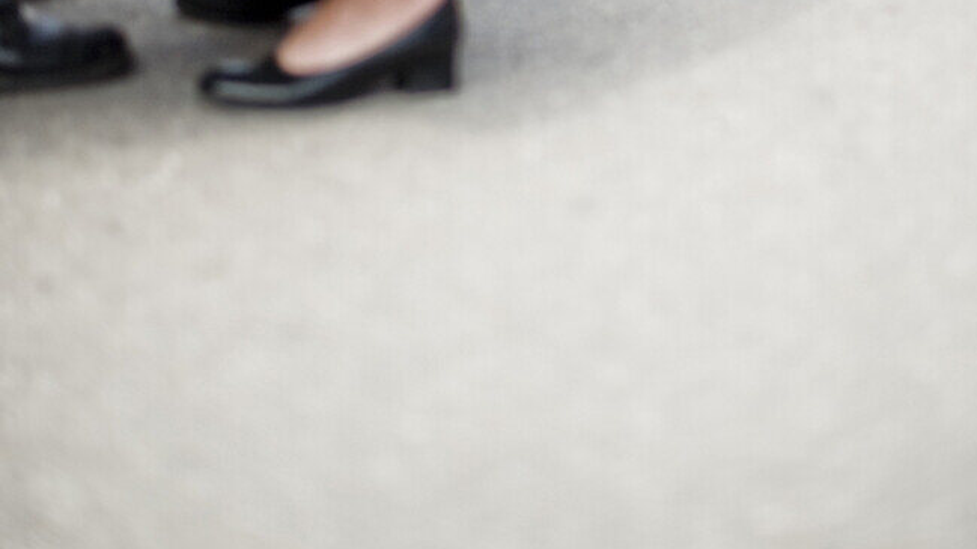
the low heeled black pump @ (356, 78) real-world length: 0.27 m
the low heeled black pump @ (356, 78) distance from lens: 2.69 m
